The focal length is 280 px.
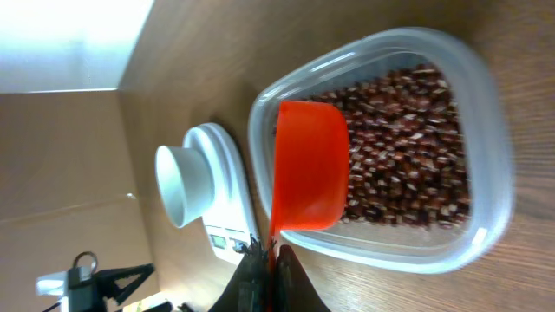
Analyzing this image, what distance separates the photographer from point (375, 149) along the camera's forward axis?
0.17m

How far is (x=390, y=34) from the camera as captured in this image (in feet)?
0.41

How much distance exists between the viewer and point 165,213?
80.9 cm

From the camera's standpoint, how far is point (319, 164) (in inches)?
4.26

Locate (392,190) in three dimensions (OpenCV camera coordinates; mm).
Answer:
(71, 21, 170)

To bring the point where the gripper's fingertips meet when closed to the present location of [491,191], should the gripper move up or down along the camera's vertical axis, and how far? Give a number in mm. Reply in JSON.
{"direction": "up", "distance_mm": 22}

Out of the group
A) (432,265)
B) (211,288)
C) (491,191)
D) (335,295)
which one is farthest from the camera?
(211,288)

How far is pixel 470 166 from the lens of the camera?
108 mm

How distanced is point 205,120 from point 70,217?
0.82 meters

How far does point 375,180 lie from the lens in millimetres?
177

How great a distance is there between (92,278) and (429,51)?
1.605 ft

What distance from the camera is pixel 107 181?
1048 millimetres

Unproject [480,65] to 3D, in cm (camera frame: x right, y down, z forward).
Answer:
(7.9, -3.4, 10.7)

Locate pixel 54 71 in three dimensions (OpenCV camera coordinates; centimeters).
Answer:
(-64.8, -24.6, 81.8)

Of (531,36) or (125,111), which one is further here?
(125,111)

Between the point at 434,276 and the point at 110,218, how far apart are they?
3.705ft

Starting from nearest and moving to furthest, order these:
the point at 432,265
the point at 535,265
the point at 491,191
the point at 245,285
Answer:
the point at 245,285 → the point at 491,191 → the point at 432,265 → the point at 535,265

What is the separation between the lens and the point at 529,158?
150mm

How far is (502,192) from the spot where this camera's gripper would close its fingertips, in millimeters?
88

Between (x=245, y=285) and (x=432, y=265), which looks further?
(x=432, y=265)

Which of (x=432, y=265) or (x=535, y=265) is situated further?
(x=535, y=265)

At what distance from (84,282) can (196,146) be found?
0.23 m

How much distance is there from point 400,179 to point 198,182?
0.888ft

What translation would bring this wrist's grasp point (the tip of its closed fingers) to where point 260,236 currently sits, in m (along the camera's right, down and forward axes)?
(-0.020, 0.078, 0.297)

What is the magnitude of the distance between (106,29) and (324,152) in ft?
2.49

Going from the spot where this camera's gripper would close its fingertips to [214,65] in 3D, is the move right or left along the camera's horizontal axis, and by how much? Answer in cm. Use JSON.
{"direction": "left", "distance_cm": 9.1}

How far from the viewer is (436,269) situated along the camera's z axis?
0.412 feet
